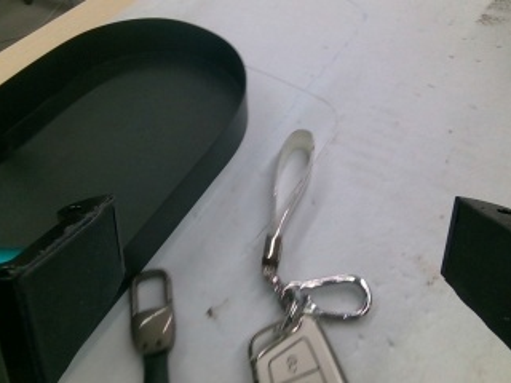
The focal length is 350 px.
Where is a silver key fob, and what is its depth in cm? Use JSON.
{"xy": [296, 359], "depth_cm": 14.9}
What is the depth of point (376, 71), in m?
0.269
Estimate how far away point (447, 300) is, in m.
0.175
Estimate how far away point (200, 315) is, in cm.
17.5
